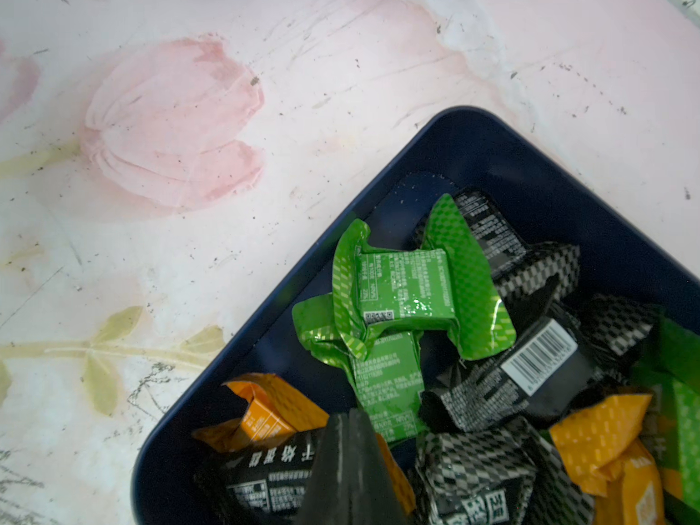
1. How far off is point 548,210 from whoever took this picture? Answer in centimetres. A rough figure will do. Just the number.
14
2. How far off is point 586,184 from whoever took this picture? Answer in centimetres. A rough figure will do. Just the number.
19
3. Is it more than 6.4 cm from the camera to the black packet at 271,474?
Yes.
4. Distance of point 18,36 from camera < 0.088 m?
No.
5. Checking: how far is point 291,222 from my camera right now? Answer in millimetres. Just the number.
173
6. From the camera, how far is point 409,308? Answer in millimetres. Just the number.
137
